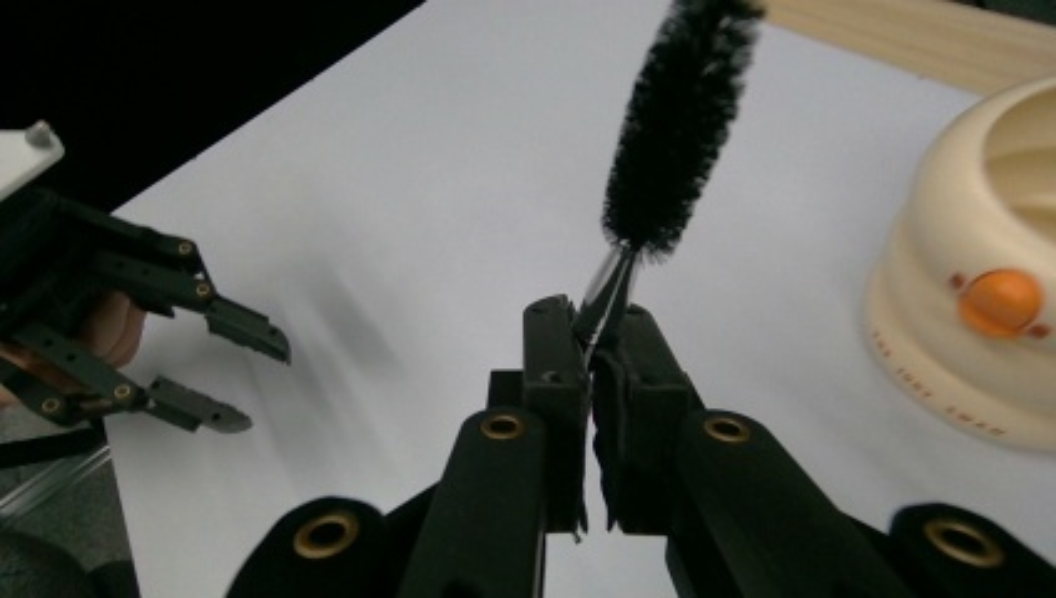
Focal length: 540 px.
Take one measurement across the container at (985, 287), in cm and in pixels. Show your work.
Actual span ≈ 11.1 cm
Edge pixels: (961, 113), (961, 427)
Apparent span = 427 - 113 = 314 px
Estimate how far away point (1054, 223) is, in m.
0.205
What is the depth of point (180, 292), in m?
0.240
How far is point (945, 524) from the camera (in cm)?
5.8
